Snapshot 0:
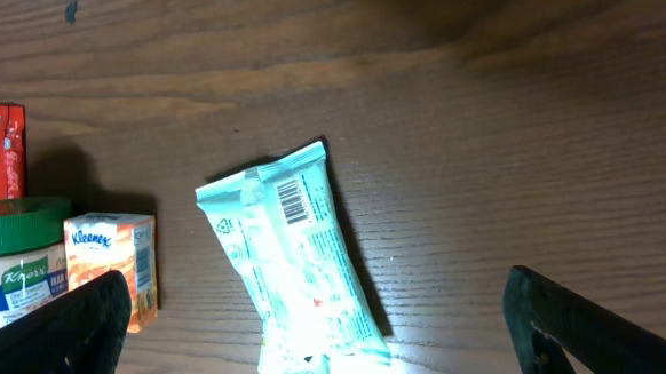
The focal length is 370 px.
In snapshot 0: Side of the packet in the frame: left.
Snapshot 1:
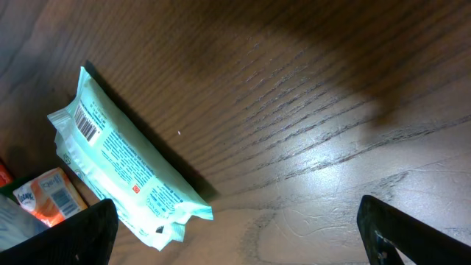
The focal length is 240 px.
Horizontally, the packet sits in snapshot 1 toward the left.
